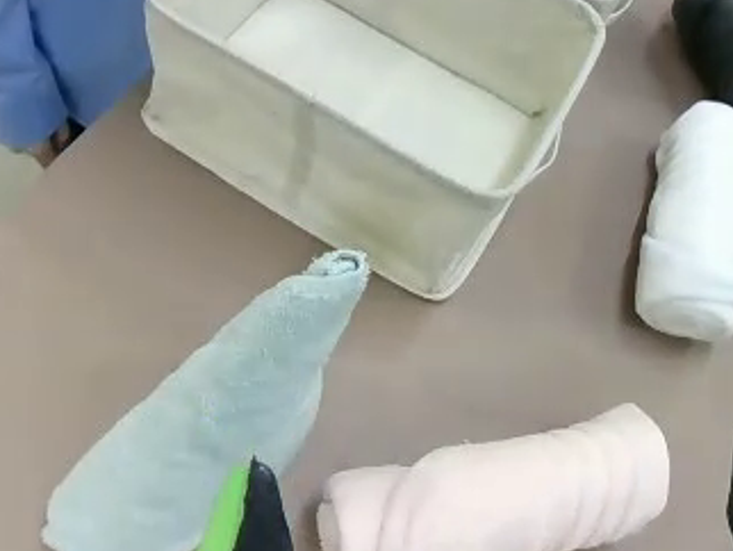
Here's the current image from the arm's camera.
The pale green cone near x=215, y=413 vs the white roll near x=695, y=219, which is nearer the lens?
pale green cone

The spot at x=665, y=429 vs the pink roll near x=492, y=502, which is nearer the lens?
pink roll near x=492, y=502

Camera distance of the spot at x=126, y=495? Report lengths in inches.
17.7

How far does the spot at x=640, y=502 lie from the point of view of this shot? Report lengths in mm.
493

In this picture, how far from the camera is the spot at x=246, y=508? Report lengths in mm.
123

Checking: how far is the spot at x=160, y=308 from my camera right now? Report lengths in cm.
55.7

